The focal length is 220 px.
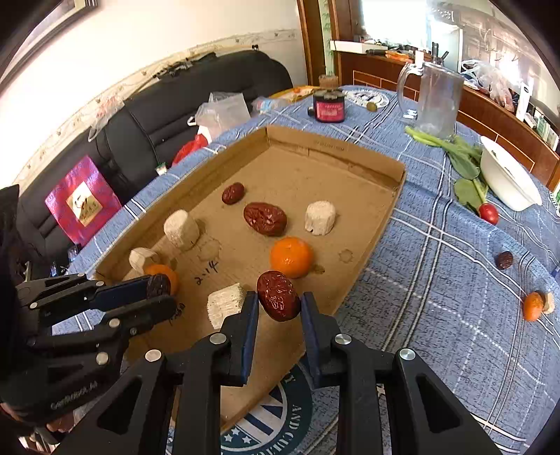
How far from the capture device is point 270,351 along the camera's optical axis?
14.4 cm

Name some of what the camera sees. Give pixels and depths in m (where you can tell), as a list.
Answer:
- small red fruit [488, 214]
- dark date [504, 260]
- red date [278, 296]: 0.117 m
- shallow cardboard tray [385, 210]
- black sofa [196, 98]: 0.823 m
- glass jug [438, 102]

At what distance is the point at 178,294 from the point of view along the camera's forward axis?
18.0cm

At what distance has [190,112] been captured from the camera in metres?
0.838

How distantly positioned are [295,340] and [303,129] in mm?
304

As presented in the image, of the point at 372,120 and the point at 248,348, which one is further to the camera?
the point at 372,120

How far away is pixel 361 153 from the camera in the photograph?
0.218 metres

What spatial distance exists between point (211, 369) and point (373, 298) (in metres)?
0.139

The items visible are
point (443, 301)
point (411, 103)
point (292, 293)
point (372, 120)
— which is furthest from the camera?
point (411, 103)

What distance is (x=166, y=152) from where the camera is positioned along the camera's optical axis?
852 millimetres

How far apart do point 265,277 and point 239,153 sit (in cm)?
20.4

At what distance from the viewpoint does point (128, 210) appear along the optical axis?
257mm

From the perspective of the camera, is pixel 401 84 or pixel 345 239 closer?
pixel 345 239

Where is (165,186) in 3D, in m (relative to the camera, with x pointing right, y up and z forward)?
(-0.162, 0.080, 0.277)

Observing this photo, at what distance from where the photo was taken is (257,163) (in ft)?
0.928

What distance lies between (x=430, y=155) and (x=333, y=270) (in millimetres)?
260

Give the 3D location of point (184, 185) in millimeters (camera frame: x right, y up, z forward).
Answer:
(-108, 65, 231)

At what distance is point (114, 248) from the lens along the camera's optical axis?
0.185m
